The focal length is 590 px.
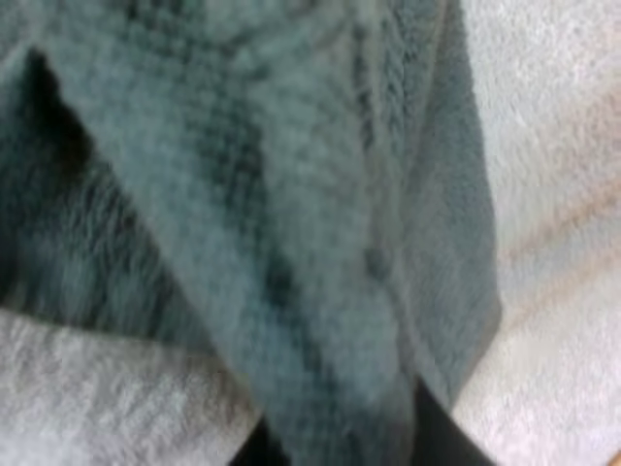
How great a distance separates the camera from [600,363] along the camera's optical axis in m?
0.29

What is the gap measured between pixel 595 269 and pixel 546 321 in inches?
1.39

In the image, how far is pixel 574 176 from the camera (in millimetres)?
237

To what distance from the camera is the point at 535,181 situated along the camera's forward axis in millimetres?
224

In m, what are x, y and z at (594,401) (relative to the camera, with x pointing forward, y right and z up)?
(0.292, 0.133, -0.077)

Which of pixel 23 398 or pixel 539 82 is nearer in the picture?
pixel 23 398

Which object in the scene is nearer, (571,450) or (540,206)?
(540,206)

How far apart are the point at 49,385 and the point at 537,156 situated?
17.7 centimetres

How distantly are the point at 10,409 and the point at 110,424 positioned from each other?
24mm

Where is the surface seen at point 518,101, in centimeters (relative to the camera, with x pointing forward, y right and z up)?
(20.7, 6.8, 4.9)

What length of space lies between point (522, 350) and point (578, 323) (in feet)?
0.12

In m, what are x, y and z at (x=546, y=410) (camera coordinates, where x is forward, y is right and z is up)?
(0.269, 0.101, -0.075)

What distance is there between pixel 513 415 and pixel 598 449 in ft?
0.28

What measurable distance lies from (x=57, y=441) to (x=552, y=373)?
20.5 cm

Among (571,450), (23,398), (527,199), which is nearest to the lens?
(23,398)

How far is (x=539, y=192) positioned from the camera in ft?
0.74

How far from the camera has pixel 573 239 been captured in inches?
9.77

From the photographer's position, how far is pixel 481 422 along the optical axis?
0.24 meters

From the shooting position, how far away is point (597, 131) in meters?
0.24

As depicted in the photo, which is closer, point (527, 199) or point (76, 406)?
point (76, 406)

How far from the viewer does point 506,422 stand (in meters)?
0.25

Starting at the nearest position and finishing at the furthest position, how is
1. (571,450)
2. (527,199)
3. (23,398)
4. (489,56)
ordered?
(23,398), (489,56), (527,199), (571,450)

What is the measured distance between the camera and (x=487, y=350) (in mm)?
220
